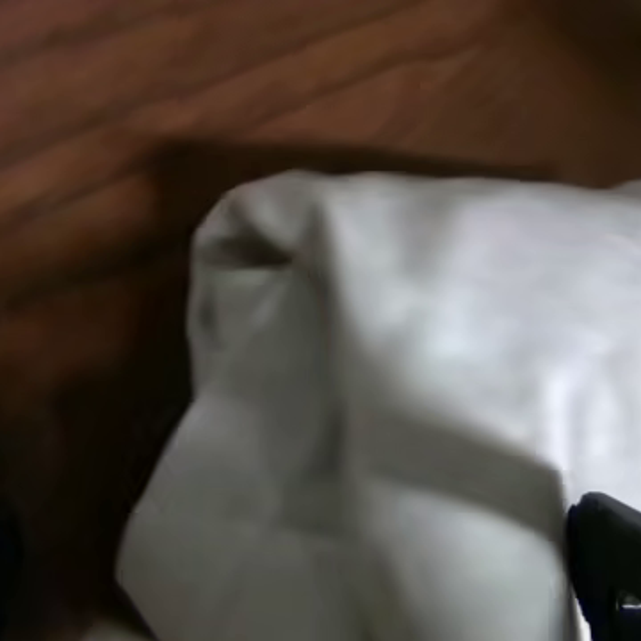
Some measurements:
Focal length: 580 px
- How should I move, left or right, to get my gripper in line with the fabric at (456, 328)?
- Right
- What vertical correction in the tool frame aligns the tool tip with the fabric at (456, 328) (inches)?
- Up by 1.1 inches
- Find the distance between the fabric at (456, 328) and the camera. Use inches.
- Around 3.9 inches
